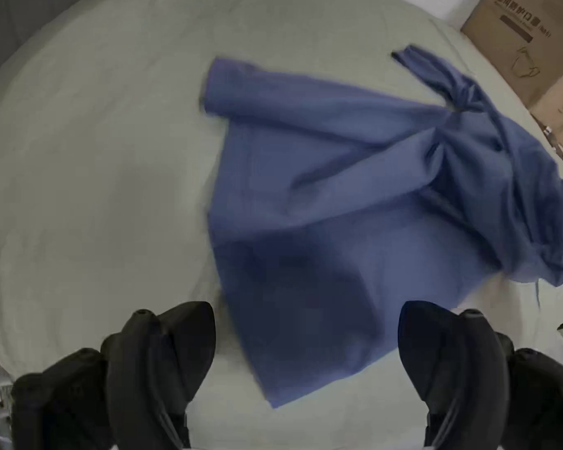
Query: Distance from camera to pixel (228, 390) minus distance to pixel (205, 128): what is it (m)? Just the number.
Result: -0.053
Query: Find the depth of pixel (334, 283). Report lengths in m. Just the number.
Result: 0.125
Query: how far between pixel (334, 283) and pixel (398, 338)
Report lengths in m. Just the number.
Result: 0.046
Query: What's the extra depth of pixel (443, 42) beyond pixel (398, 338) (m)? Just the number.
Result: 0.271
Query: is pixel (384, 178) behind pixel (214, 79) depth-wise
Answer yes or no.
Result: no
